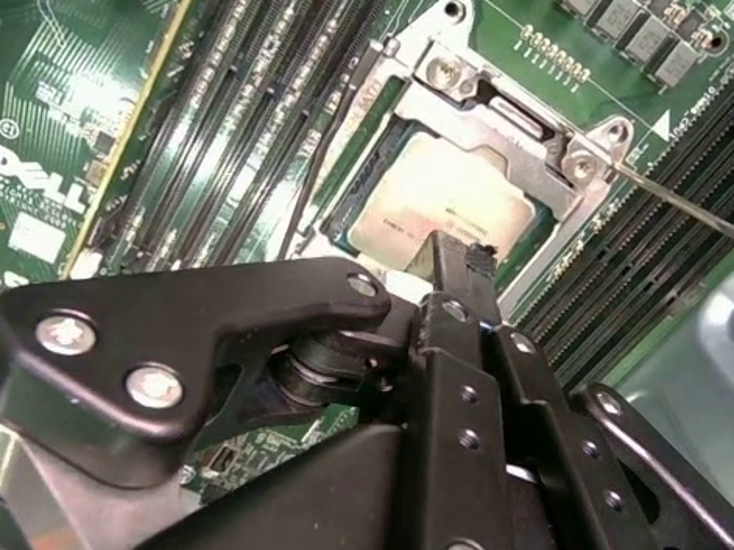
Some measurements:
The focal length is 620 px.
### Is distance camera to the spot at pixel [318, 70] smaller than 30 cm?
Yes

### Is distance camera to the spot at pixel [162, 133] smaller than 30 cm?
Yes

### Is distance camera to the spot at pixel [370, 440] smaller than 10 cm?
Yes

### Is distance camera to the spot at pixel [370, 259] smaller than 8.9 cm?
No

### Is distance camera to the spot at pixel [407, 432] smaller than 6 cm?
No

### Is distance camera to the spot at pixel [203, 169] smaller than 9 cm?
No

